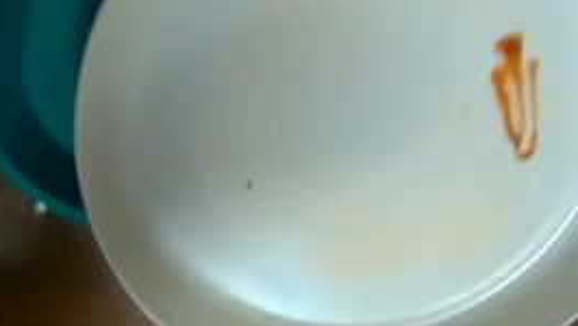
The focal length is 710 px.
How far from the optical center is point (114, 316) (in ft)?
0.891

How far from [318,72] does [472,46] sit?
50 millimetres

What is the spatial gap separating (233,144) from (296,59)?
3.5 cm

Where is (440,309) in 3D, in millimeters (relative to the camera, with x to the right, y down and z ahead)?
(55, 54, 267)

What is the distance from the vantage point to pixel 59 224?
25.1 cm

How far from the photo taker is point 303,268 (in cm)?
25.6

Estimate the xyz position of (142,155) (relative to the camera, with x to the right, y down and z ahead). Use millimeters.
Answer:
(-48, -3, 227)

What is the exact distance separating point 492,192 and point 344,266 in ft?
0.189

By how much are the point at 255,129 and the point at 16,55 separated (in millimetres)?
80

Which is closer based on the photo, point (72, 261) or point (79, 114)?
point (79, 114)

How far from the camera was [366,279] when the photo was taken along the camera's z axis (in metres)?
0.261

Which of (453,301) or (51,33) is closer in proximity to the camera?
(51,33)

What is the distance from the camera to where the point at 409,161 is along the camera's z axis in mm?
245

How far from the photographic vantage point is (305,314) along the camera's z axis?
0.854ft

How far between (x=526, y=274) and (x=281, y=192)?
9.3cm

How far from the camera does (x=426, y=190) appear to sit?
9.81 inches

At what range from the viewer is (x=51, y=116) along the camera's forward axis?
0.748ft

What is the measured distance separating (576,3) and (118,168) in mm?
152

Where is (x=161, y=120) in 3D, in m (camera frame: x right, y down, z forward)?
(-0.041, -0.014, 0.226)

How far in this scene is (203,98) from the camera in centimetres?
22.7
